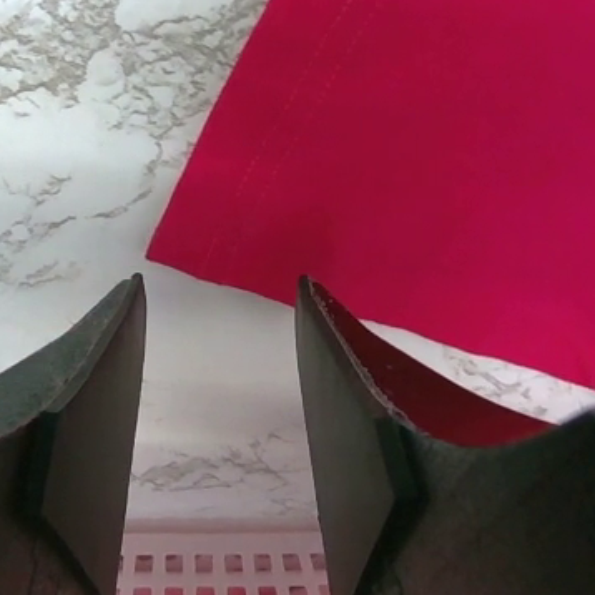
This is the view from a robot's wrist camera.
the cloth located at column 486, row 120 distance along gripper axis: 42 millimetres.
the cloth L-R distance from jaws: Right by 68 millimetres.
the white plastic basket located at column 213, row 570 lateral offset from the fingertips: Left by 3 millimetres.
